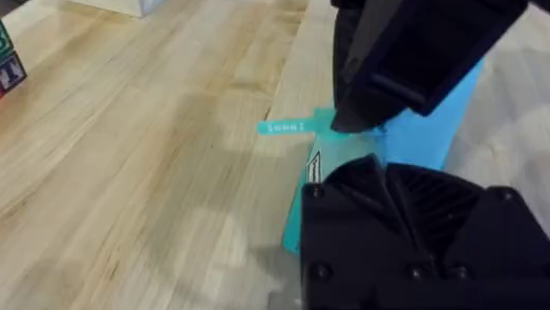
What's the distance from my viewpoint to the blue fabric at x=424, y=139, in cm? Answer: 25.1 cm.
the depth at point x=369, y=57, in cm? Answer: 13.7 cm.
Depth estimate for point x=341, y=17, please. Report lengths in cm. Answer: 19.7 cm.
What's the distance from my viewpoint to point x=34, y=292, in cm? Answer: 22.8 cm.
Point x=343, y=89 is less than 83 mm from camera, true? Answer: No.
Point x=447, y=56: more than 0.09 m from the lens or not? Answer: Yes.
